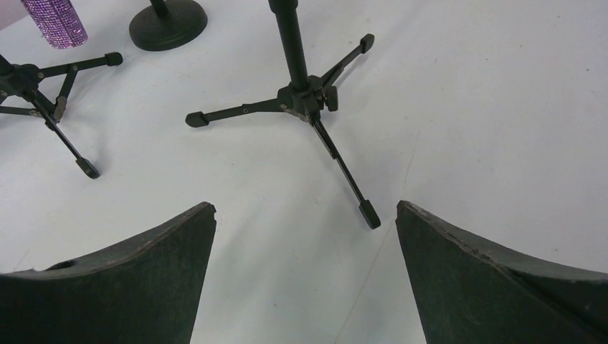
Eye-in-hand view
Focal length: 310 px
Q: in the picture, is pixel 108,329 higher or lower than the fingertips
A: lower
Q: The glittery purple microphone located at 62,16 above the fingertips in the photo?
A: yes
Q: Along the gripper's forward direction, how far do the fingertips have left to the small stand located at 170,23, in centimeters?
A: 34.6
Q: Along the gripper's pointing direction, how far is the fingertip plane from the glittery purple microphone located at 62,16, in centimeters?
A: 22.6
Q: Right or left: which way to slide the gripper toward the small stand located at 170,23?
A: left
